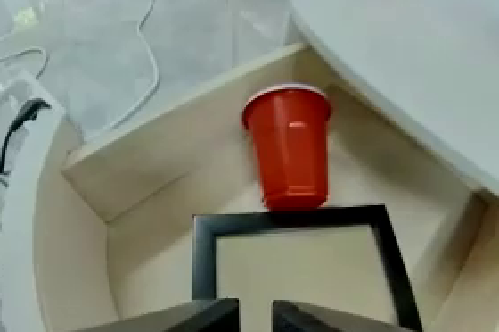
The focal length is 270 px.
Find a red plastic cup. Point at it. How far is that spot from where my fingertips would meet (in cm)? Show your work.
Where the fingertips would meet: pixel (238, 296), depth ≈ 10.7 cm
Red plastic cup: pixel (286, 116), depth ≈ 19.4 cm
Forward = object depth - fingertip depth = 19.4 - 10.7 = 8.7 cm
Right of the fingertips ≈ 3.0 cm
Down from the fingertips ≈ -9.1 cm
Straight-line distance = √(forward² + right² + down²) = √(8.7² + 3.0² + (-9.1)²) = 12.9 cm
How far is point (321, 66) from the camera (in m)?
0.267
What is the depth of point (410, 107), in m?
0.141
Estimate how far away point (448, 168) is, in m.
0.254
